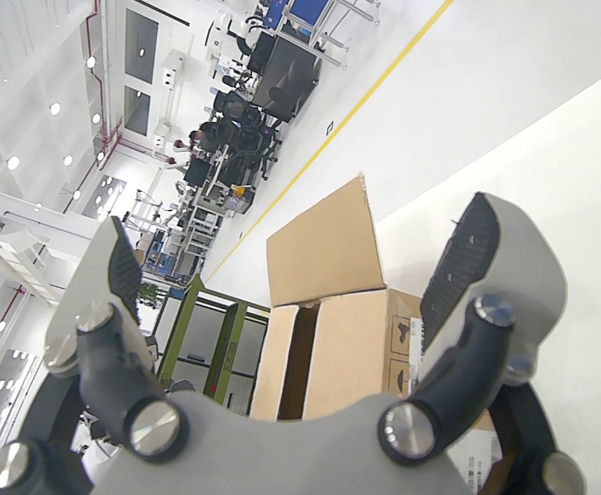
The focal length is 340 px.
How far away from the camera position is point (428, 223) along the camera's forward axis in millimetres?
539

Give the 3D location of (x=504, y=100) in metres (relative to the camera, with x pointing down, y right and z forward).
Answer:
(-0.590, 0.821, 1.254)

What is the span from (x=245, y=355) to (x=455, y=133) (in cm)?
172.5

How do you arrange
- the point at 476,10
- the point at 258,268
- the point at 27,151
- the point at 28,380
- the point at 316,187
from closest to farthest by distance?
the point at 476,10, the point at 316,187, the point at 258,268, the point at 27,151, the point at 28,380

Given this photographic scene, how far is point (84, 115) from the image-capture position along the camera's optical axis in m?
5.001

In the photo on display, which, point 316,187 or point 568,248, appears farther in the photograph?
point 316,187

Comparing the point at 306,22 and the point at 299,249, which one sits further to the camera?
the point at 306,22

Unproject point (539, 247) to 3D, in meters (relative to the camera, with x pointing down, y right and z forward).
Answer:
(0.000, 0.057, 0.079)

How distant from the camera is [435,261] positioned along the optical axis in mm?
504

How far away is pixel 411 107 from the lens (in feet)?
6.153

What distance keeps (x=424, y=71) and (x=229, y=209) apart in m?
3.316

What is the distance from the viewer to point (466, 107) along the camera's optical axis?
4.737 ft

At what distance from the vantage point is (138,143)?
216.51 inches

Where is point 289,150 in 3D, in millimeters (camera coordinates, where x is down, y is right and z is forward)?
(-1195, -172, 4012)

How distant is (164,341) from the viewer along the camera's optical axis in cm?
199.8

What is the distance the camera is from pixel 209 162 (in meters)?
4.067

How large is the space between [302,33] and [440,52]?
189.4cm

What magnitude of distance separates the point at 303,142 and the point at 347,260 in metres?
3.406

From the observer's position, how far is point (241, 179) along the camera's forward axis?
168.13 inches

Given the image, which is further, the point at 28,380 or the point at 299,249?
the point at 28,380

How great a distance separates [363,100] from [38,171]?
4.967 m

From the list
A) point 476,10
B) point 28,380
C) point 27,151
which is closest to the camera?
point 476,10

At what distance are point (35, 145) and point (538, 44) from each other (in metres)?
5.700
